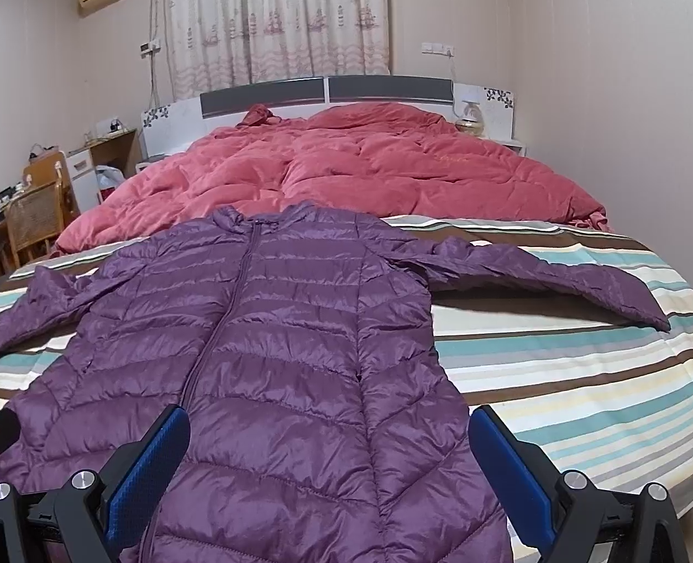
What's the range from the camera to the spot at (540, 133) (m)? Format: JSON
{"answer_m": 1.98}

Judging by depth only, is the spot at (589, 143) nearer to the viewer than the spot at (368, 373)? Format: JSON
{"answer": false}

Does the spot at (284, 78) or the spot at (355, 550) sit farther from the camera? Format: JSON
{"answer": "spot at (284, 78)"}

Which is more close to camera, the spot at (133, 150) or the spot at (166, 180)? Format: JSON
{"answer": "spot at (166, 180)"}

